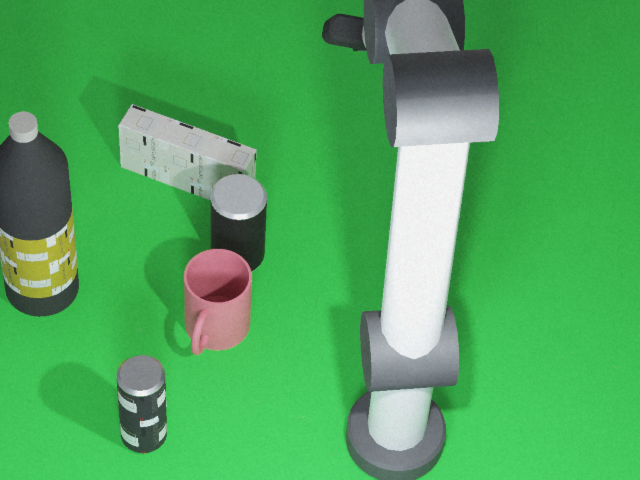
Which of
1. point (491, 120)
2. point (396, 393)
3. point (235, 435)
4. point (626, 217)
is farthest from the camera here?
point (626, 217)

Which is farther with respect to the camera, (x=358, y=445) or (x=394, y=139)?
(x=358, y=445)

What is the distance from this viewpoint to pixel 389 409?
2.165 metres

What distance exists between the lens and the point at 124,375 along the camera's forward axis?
84.85 inches

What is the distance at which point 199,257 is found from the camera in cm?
229.9

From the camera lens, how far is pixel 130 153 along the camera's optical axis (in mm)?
2455

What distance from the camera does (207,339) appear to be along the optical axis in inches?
91.13

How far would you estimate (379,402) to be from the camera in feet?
7.122

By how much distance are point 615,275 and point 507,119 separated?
0.268 m

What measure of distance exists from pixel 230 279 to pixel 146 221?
0.160 meters

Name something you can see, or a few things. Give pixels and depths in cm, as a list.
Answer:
- can [142,403]: 215.9 cm
- bottle [36,221]: 219.9 cm

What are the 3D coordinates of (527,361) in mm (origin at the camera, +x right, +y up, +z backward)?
(245, -143, -2349)

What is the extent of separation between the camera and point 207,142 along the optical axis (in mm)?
2409

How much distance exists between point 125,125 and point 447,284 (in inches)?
22.76

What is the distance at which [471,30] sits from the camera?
2648mm

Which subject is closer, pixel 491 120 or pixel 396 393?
pixel 491 120

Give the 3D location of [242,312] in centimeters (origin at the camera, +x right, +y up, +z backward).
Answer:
(-8.9, -8.4, -229.6)

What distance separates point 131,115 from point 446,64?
726mm
